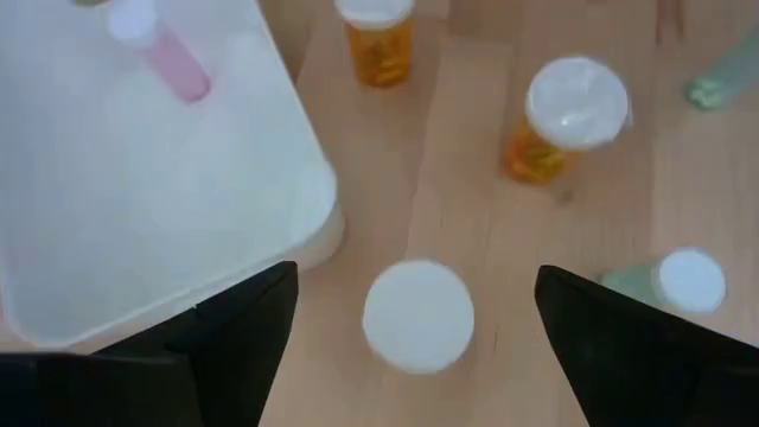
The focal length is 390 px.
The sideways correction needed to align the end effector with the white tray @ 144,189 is 16.2 centimetres to the left.
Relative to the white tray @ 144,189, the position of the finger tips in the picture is lower.
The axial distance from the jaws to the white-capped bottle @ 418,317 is 3.5 centimetres.
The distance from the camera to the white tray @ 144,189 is 24.2 centimetres.
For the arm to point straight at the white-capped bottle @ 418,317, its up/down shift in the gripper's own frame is 3.5 centimetres down.
